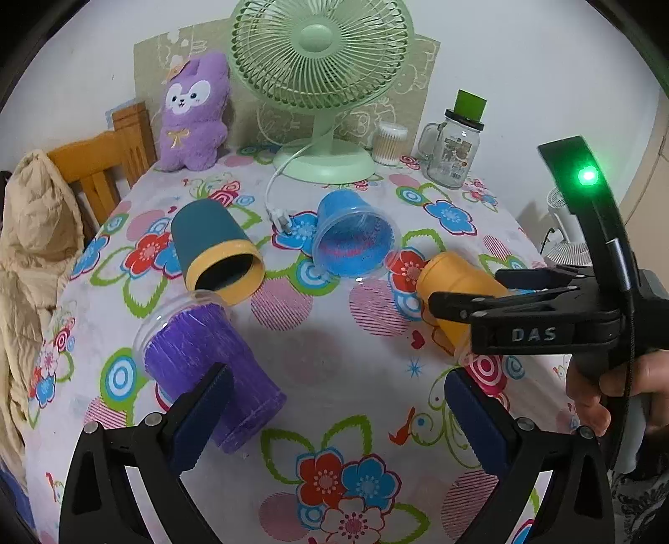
Pixel [252, 502] to pixel [309, 501], how far in millimeters? Answer: ~37 mm
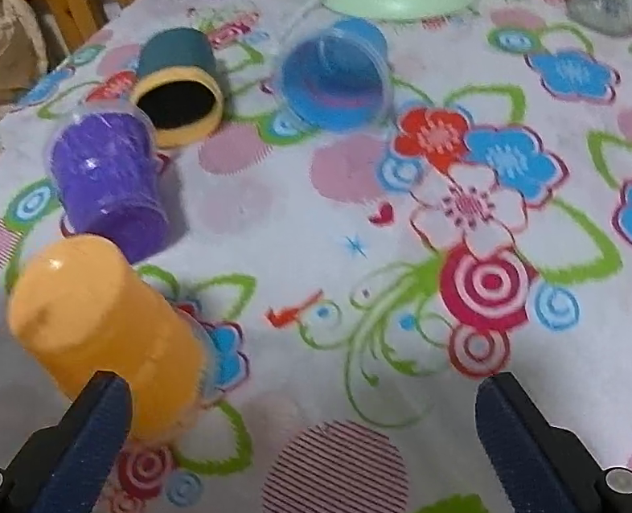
Pixel [410, 102] to pixel [168, 330], how far in millimeters? Answer: ~247 mm
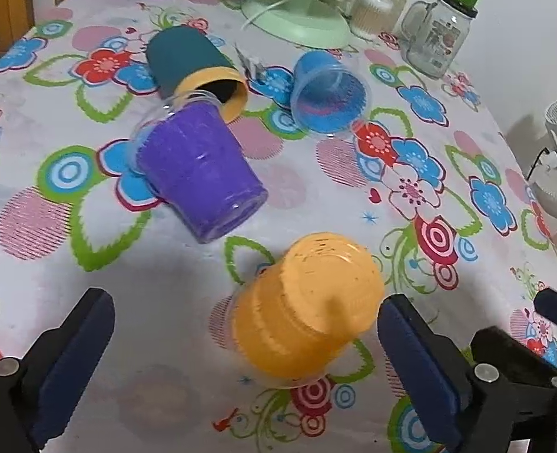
Pixel [19, 58] to pixel [19, 302], how far in millimeters? Answer: ~289 mm
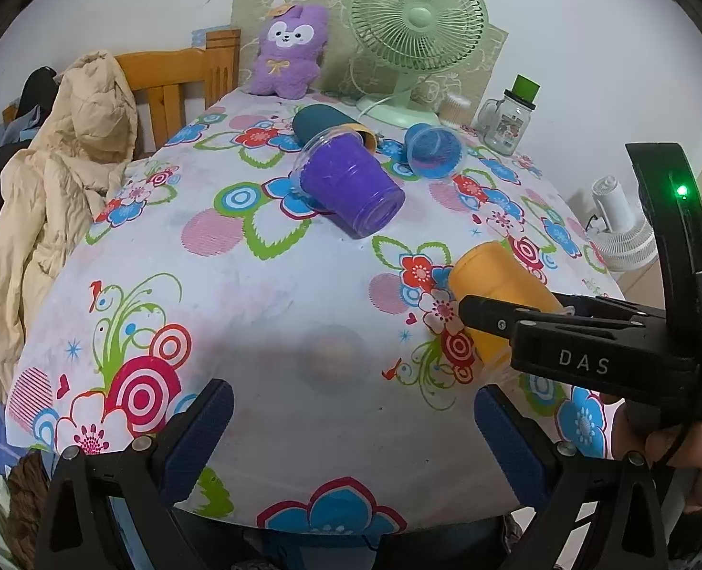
Pixel [362, 155] to pixel [534, 434], how far in millimeters? Answer: ~227 mm
